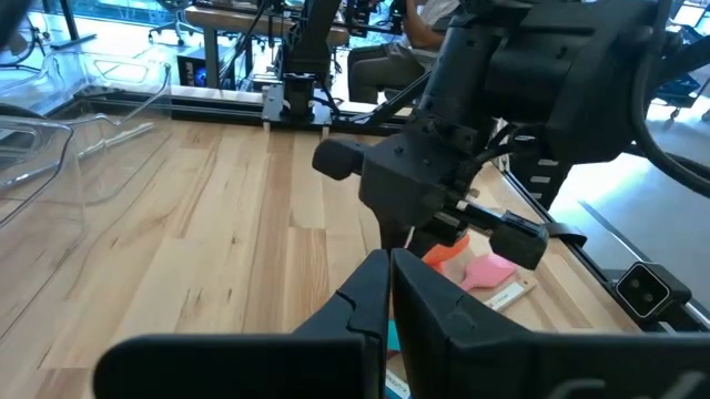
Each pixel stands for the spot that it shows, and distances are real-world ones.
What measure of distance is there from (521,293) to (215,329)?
1.005 feet

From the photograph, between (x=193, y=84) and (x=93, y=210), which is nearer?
(x=93, y=210)

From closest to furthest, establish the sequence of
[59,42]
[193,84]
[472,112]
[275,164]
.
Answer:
[472,112]
[275,164]
[193,84]
[59,42]

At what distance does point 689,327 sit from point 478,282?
190 millimetres

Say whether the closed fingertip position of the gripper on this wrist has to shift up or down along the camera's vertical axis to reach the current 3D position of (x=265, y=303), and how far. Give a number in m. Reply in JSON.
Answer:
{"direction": "down", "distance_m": 0.073}

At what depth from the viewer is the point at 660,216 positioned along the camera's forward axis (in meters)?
2.373

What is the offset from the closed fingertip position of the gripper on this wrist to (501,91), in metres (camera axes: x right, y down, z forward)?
(0.073, -0.084, 0.097)

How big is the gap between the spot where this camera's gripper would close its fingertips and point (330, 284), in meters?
0.260

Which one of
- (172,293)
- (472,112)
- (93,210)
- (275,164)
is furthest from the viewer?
(275,164)

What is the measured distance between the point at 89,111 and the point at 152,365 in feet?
2.380

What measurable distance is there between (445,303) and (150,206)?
0.440 m

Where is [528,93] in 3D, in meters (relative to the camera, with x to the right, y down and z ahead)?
(0.092, -0.059, 0.192)

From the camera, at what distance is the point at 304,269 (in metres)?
0.373

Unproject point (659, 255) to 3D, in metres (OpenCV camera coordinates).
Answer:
(1.689, 0.294, 1.985)

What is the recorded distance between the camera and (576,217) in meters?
2.215

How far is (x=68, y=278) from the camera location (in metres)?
0.320

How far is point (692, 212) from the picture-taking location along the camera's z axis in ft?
8.151

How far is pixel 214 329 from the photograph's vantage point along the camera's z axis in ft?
0.982

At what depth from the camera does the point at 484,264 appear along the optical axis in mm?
414

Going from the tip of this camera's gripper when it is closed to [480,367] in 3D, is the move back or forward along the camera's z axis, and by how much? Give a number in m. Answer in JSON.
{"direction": "back", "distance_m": 0.062}

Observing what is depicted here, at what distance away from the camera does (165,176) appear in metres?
0.480

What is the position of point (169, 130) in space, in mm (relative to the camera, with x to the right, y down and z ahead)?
(-313, -121, 595)

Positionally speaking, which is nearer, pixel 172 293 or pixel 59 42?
pixel 172 293

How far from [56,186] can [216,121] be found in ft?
1.116

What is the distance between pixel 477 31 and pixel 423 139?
0.073 metres

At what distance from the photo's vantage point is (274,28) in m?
1.675

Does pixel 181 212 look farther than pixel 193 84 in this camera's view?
No
